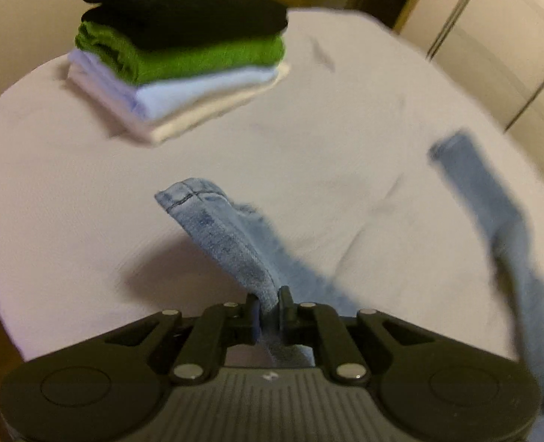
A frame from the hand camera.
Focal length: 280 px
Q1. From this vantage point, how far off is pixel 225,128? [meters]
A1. ~0.355 m

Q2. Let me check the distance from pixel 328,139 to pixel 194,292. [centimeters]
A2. ~30.7 cm

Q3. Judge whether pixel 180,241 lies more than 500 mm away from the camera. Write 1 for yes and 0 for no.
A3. 0

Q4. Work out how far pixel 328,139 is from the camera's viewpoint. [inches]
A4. ~16.4 in

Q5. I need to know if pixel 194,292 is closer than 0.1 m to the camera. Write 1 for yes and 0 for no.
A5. 0

